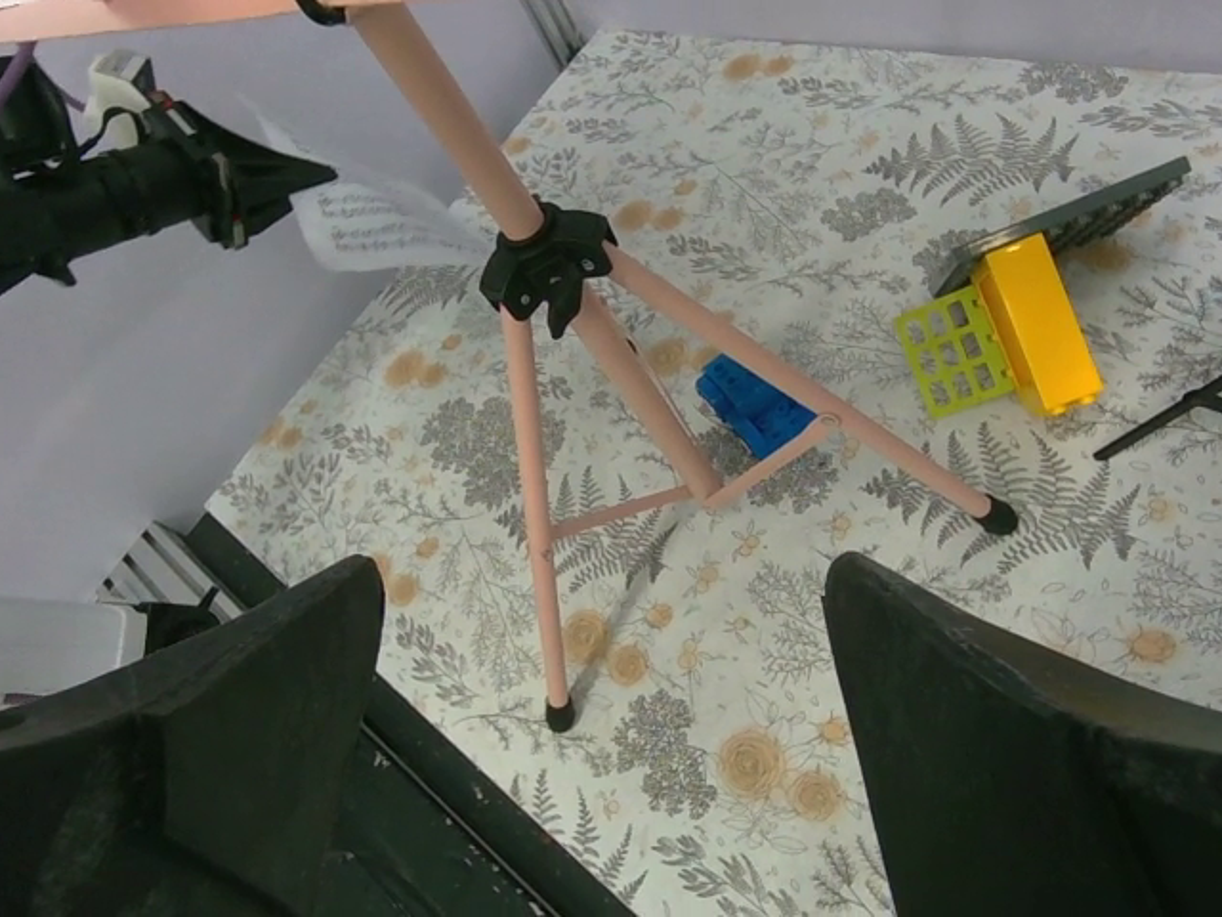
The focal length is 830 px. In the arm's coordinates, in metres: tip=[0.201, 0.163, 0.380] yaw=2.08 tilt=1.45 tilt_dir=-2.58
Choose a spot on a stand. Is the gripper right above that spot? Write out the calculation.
Stand: at (556, 243)
Where the gripper would land: (905, 847)
Offset right in the image ≈ -0.065 m
Offset up in the image ≈ 0.204 m
Image right, in the arm's axes = (cos(yaw), sin(yaw)) = (cos(2.08), sin(2.08)) = (-0.487, 0.873)
Image up, in the arm's axes = (-sin(yaw), cos(yaw)) = (-0.873, -0.487)
Move = offset right * image right + offset up * image up = -0.065 * (-0.487, 0.873) + 0.204 * (-0.873, -0.487) = (-0.146, -0.156) m
Goal = tip + move = (0.201, 0.163) + (-0.146, -0.156) = (0.055, 0.007) m
Length of the move = sqrt((-0.146)^2 + (-0.156)^2) = 0.214 m
Lined up (within 0.02 m)? 0.214 >= 0.02, so no
